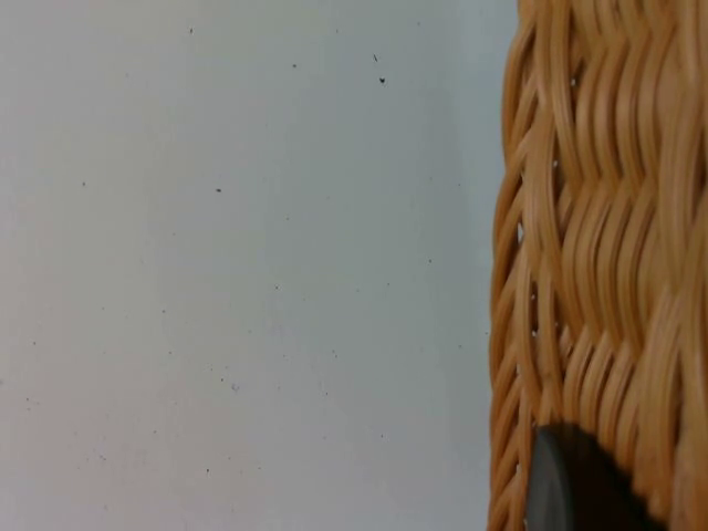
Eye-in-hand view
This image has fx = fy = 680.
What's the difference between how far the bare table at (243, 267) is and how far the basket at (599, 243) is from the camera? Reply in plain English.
How much farther the bare table at (243, 267) is than the basket at (599, 243) from the camera: 0.173 m.

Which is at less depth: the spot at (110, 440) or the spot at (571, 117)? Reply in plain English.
Out of the spot at (110, 440) and the spot at (571, 117), closest to the camera is the spot at (571, 117).

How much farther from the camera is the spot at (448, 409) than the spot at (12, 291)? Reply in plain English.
Along the optical axis, the spot at (448, 409) lies beyond the spot at (12, 291) by 0.073 m.

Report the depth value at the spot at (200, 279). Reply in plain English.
The z-distance from the camera to the spot at (200, 279) is 0.275 m.

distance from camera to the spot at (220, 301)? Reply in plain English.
The spot at (220, 301) sits 0.278 m from the camera.

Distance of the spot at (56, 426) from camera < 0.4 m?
yes

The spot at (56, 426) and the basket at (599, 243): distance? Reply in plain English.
The straight-line distance between the spot at (56, 426) and the basket at (599, 243) is 0.215 m.

